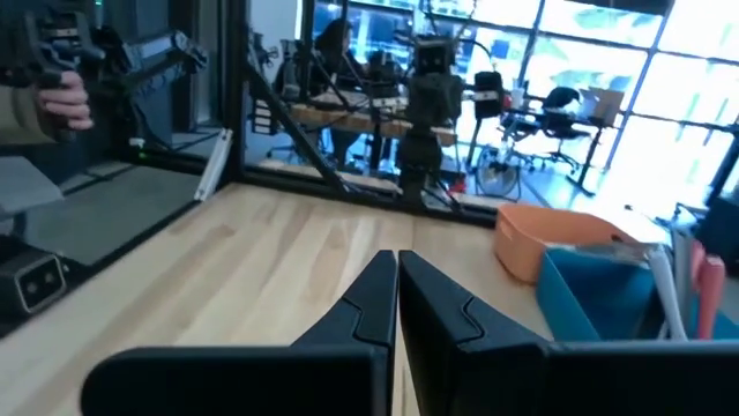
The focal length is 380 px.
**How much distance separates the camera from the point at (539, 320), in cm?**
It's about 48.2 centimeters away.

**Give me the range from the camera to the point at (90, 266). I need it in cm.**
Roughly 44.2 centimeters from the viewpoint.

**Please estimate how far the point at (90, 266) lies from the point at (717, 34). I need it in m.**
About 5.386 meters apart.

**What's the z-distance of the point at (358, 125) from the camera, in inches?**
About 70.3 inches.

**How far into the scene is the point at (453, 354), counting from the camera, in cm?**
Maybe 6.3 centimeters.

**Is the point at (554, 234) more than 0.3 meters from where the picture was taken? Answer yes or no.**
Yes.

